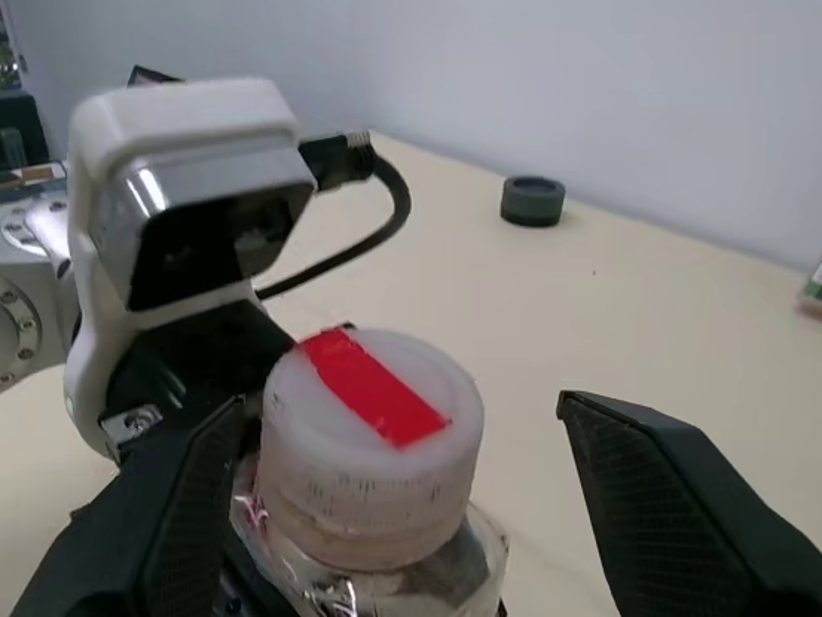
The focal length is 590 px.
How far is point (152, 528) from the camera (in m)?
0.064
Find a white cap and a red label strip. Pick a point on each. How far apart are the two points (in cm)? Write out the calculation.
White cap: pixel (367, 504), depth ≈ 10.5 cm
Red label strip: pixel (354, 375), depth ≈ 11.8 cm
Gap in the image plane ≈ 2.3 cm
Depth gap = 11.8 - 10.5 = 1.3 cm
Total distance = √(gap in the image plane² + depth gap²) = √(2.3² + 1.3²) = 2.6 cm
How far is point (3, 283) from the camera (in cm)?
19.0
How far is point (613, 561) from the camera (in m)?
0.085
